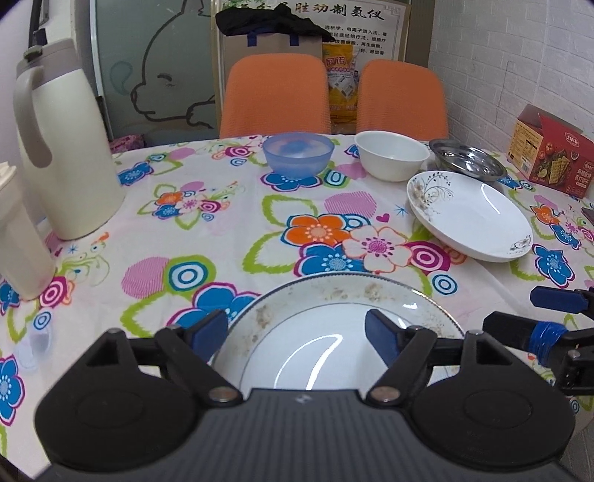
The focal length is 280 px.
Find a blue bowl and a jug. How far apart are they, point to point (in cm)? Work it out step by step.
Blue bowl: pixel (293, 149), depth ≈ 42.3 cm
Jug: pixel (85, 180), depth ≈ 25.5 cm
Offset in the image plane ≈ 26.5 cm
Depth offset = 42.3 − 25.5 = 16.8 cm
Straight-line distance = √(offset in the image plane² + depth offset²) = √(26.5² + 16.8²) = 31.4 cm
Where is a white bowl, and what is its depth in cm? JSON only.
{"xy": [384, 161], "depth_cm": 35.2}
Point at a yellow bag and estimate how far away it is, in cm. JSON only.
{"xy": [339, 57], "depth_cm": 108.5}
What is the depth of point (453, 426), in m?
0.044
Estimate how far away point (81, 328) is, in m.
0.188
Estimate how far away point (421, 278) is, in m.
0.255
